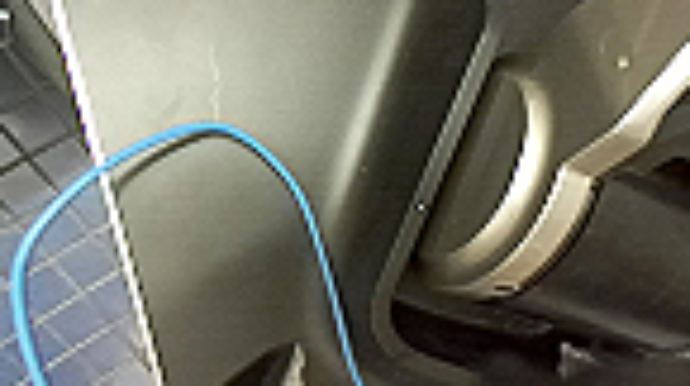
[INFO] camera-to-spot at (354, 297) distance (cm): 23.8
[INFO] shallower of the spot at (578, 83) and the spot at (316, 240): spot at (578, 83)
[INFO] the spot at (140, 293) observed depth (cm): 21.8
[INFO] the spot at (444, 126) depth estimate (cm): 21.7
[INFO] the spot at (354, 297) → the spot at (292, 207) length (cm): 6.1
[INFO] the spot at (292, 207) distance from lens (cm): 23.6
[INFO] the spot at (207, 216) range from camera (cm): 22.4
